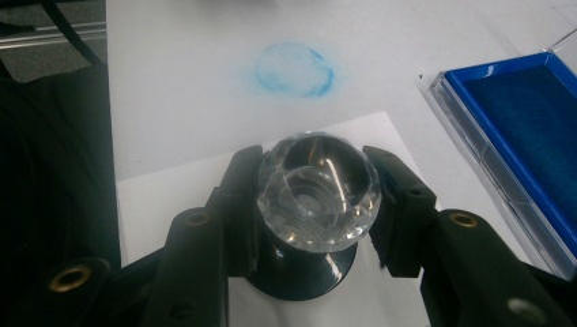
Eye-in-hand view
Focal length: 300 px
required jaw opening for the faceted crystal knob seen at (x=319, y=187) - 4 cm
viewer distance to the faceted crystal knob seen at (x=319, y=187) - 9 cm
